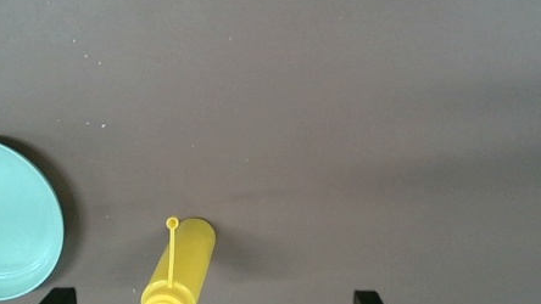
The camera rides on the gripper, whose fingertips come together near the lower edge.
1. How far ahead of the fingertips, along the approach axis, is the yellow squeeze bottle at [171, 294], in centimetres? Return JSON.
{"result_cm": 9.8}
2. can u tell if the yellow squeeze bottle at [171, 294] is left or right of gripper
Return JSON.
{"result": "left"}
